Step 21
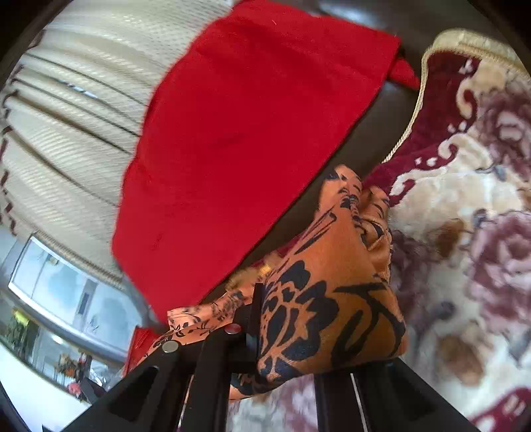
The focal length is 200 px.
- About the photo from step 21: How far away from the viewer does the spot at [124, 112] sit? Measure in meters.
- 0.566 meters
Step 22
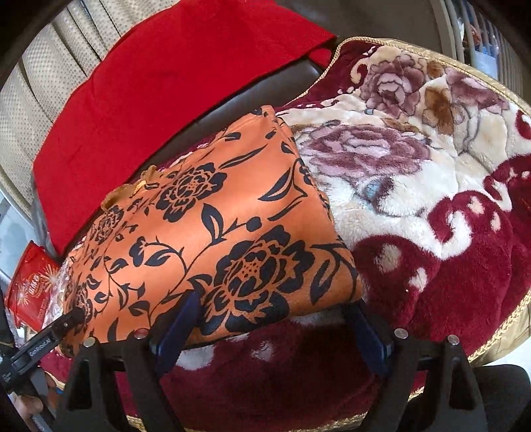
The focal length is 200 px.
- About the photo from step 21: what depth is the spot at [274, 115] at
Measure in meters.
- 0.354 meters
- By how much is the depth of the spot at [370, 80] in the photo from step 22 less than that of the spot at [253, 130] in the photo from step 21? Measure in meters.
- 0.116 meters
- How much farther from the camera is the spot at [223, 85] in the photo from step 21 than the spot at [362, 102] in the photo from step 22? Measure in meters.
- 0.055 meters
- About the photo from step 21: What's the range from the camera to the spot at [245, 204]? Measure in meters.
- 0.463 meters
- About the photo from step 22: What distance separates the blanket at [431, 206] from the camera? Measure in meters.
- 0.129 meters
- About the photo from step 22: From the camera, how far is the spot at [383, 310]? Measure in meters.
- 0.106 meters
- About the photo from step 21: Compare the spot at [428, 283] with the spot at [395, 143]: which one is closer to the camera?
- the spot at [428, 283]
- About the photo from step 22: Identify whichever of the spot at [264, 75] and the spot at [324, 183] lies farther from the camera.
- the spot at [264, 75]
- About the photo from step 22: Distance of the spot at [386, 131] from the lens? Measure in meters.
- 0.209 meters
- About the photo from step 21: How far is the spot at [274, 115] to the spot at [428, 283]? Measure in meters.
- 0.375 meters
